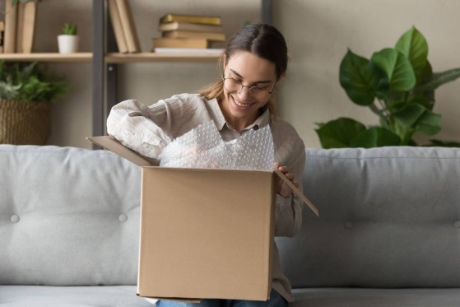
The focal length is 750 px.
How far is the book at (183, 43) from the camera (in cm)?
321.3
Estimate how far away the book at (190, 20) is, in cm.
321.9
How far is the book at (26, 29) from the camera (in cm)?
329.3
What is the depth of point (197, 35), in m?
3.211
